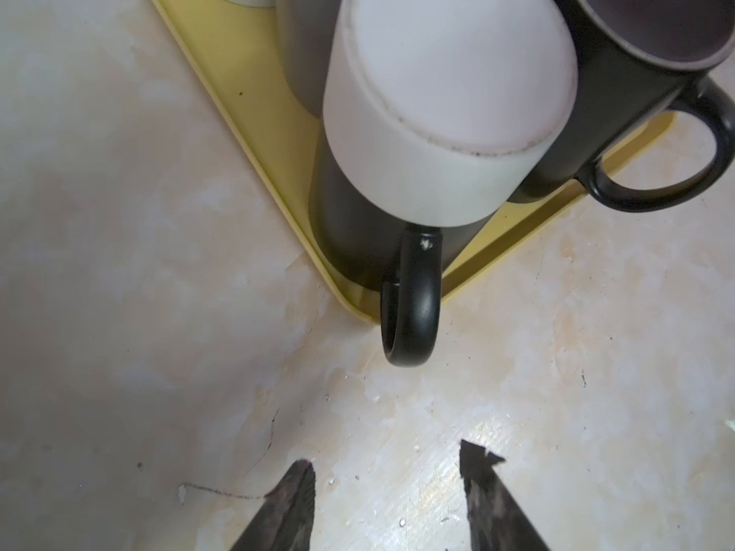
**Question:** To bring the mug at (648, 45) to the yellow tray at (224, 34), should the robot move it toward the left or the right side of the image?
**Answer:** left

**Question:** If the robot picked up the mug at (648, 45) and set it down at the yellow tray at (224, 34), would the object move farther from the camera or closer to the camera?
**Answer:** farther

